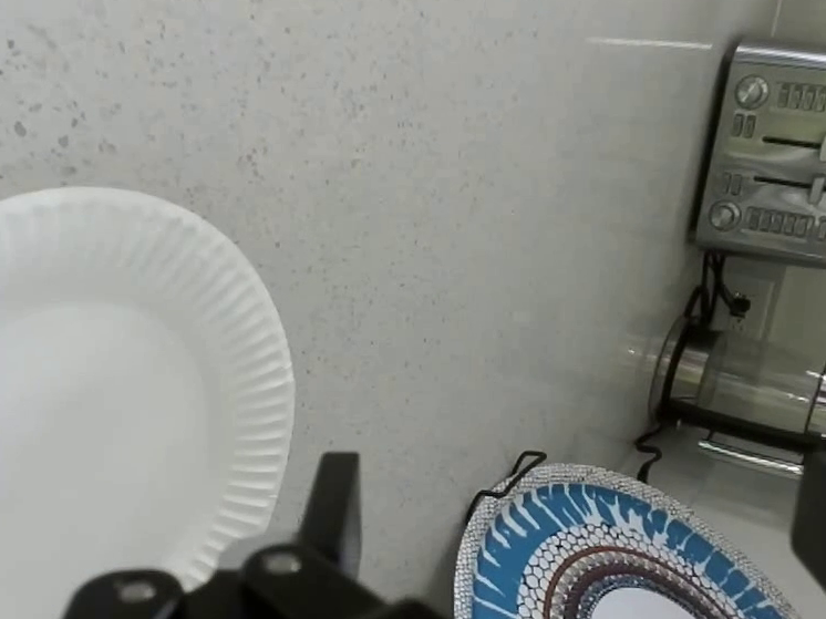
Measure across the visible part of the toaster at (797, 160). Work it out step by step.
Actual size ≈ 24.7 cm
Edge pixels: (779, 261), (818, 45)
Apparent size = sqrt((818 - 779)^2 + (261 - 45)^2) = 219 px
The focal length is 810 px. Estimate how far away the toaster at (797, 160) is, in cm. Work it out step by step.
Distance = focal length * actual size / apparent size = 810 * 24.7 / 219 = 91.4 cm
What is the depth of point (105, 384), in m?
0.31
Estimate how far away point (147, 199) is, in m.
0.29
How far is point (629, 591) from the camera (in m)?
0.72
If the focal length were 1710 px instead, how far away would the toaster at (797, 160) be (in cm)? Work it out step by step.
Distance = focal length * actual size / apparent size = 1710 * 24.7 / 219 = 192.9 cm
